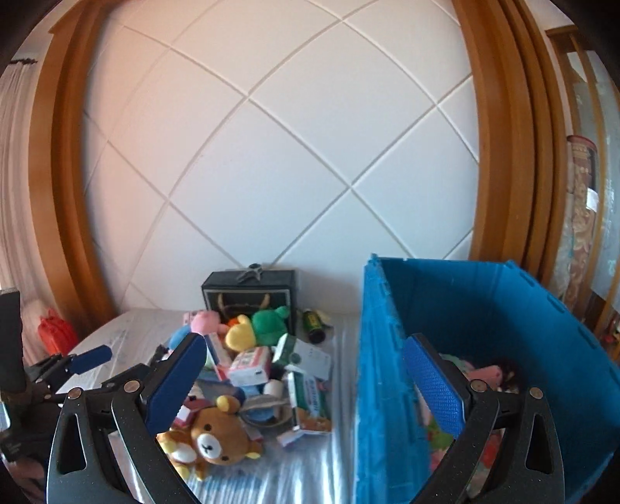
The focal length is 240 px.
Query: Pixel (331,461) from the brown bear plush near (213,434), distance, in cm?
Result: About 23.8 centimetres.
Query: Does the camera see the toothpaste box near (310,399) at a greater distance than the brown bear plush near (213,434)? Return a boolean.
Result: true
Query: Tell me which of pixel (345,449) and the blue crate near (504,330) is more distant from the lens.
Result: It's the blue crate near (504,330).
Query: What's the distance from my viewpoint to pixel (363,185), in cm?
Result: About 71.9 centimetres.
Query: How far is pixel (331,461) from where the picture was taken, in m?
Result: About 0.356 metres.
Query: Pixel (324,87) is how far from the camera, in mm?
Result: Somewhere near 600 millimetres.
